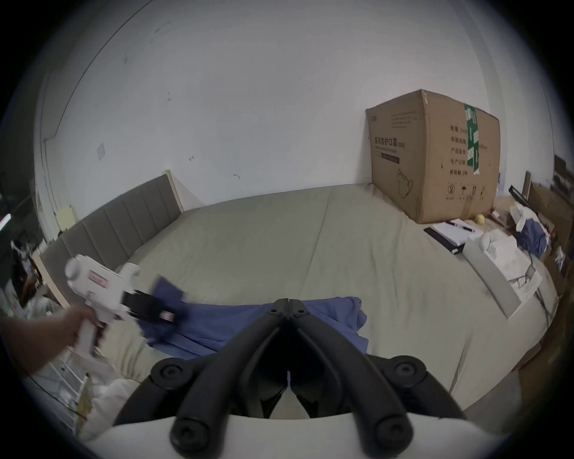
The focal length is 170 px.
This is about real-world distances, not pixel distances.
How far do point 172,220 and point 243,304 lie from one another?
114.0cm

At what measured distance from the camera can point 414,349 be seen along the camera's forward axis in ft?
0.645

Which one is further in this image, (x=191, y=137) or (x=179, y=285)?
(x=191, y=137)

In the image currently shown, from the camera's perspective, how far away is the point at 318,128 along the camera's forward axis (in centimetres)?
93.2

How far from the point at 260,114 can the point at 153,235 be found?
1.079m

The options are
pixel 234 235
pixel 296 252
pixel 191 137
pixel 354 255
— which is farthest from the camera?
pixel 191 137

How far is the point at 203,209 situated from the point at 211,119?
2.161 feet

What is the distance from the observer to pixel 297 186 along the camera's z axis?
44.70 inches

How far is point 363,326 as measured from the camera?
0.892ft

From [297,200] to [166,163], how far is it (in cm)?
113.2

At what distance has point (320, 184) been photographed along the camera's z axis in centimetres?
111.4

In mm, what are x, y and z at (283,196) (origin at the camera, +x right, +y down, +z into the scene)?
(-18, -210, 1045)

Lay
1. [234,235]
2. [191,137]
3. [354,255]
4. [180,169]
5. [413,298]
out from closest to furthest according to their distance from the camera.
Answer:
[413,298] → [354,255] → [234,235] → [191,137] → [180,169]

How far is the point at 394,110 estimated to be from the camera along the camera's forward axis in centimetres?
52.2

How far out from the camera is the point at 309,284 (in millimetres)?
397

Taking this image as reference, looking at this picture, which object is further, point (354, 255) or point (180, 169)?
point (180, 169)

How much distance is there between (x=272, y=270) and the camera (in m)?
0.466

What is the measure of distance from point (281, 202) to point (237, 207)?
286mm

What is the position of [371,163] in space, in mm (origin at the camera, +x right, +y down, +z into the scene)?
(566, -442, 988)

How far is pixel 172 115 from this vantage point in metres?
0.908

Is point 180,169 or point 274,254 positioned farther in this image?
point 180,169

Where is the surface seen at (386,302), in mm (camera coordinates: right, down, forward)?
(214, 156, 304)

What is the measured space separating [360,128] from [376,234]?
30.67 inches
